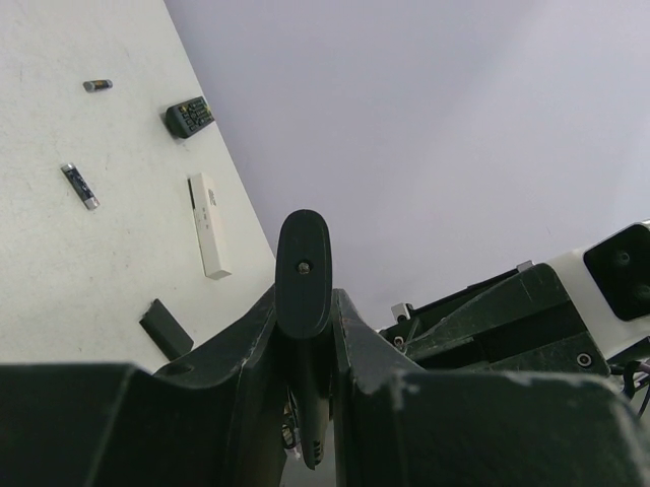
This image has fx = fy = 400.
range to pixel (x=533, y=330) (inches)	8
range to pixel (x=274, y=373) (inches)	4
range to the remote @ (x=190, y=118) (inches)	23
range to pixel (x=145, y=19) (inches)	24
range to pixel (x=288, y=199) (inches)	32
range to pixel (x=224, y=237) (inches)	24
